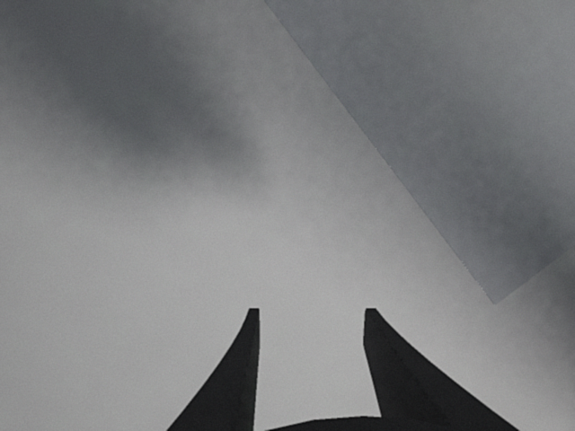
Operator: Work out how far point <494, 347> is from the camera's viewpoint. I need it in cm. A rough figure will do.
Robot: 23 cm
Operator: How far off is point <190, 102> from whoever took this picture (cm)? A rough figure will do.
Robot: 22 cm
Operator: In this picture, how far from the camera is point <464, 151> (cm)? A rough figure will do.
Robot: 22 cm
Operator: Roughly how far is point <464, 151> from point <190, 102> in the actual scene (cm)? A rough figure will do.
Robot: 16 cm
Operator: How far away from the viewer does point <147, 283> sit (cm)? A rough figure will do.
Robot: 23 cm
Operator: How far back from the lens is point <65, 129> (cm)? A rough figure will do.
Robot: 22 cm
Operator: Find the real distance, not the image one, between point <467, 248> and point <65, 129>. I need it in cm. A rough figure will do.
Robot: 24 cm
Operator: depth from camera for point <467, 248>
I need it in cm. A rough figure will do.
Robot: 23 cm
